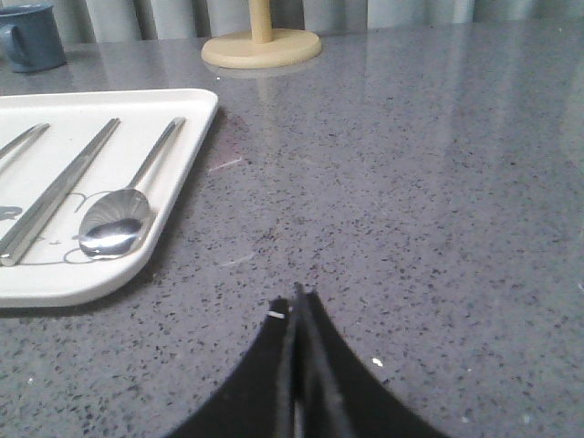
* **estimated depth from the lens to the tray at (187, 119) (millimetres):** 382
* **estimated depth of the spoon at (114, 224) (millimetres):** 242
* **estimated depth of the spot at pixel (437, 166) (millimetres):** 294
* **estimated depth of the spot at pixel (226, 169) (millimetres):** 308
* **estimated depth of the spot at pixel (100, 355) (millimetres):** 181
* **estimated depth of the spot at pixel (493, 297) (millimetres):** 195
